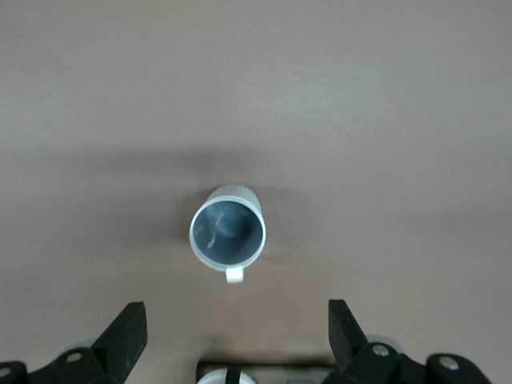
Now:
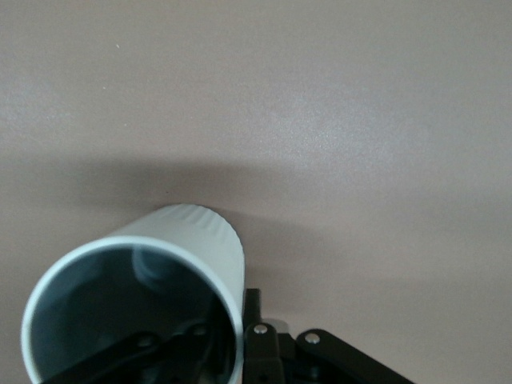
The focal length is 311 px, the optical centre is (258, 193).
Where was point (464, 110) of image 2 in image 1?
[363, 122]
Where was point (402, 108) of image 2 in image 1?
[332, 125]
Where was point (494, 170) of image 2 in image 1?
[381, 150]
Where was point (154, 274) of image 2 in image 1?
[223, 217]
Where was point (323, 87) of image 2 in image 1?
[293, 120]
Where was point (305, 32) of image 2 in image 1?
[282, 95]
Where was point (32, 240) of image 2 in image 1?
[163, 207]
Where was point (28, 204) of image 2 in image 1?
[159, 190]
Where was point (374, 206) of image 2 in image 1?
[324, 174]
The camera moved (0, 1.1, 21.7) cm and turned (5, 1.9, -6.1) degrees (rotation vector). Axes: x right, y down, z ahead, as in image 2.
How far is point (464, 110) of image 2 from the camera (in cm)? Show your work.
In image 1: (363, 122)
Lens distortion: small
Without the rotation = (363, 122) rotated by (-5, -1.9, 6.1) degrees = (356, 161)
Disparity in x = 356 − 464 = -108 px
Pixels from centre = 356 − 258 = 98 px
Depth = (focal length × move right − pixels from centre × move ahead) / disparity = (311 × 0 − 98 × 21.7) / (-108) = (0 − 2126.6) / (-108) = -2126.6 / (-108) = 19.7 cm
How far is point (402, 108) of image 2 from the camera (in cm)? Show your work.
In image 1: (332, 125)
Lens distortion: small
Without the rotation = (332, 125) rotated by (-5, -1.9, 6.1) degrees = (325, 161)
Disparity in x = 325 − 402 = -77 px
Pixels from centre = 325 − 258 = 67 px
Depth = (focal length × move right − pixels from centre × move ahead) / disparity = (311 × 0 − 67 × 21.7) / (-77) = (0 − 1453.9) / (-77) = -1453.9 / (-77) = 18.9 cm
